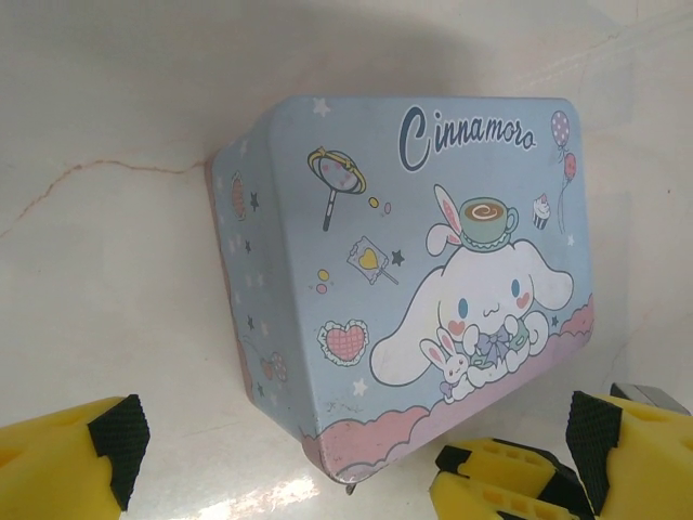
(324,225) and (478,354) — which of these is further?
(478,354)

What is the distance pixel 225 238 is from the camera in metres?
0.182

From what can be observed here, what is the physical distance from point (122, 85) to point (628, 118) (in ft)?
1.422

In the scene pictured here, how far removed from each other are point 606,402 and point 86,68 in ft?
0.648

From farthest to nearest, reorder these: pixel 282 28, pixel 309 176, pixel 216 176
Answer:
pixel 282 28
pixel 216 176
pixel 309 176

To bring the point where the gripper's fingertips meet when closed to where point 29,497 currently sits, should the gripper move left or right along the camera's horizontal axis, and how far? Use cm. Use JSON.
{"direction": "left", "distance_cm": 4.9}

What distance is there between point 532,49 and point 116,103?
0.954ft

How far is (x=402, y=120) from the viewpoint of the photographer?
150 mm

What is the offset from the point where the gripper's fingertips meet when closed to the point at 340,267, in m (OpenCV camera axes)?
(-0.004, -0.032, 0.043)

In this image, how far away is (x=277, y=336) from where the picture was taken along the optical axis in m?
0.147

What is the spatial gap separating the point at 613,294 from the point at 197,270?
37.6 centimetres

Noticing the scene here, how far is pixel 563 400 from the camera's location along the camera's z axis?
0.347 meters

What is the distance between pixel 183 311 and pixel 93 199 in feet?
0.185

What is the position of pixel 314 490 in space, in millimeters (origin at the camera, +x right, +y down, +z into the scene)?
(-17, 120, 219)

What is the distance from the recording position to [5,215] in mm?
149

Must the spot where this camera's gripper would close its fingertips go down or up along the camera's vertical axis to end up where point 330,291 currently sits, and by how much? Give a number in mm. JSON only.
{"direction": "up", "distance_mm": 24}

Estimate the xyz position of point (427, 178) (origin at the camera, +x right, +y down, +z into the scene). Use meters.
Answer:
(0.029, -0.029, 0.157)

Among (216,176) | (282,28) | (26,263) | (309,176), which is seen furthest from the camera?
(282,28)

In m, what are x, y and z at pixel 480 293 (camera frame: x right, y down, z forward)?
(0.054, 0.014, 0.174)

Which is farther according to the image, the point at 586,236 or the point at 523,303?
the point at 586,236

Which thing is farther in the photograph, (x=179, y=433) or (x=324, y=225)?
(x=179, y=433)

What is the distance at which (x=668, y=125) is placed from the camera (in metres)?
0.455

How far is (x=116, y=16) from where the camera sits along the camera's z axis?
166 millimetres

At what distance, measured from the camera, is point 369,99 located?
0.142 metres

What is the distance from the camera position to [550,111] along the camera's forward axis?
7.85 inches

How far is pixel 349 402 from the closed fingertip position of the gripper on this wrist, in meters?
0.047

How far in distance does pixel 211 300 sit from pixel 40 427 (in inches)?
4.44
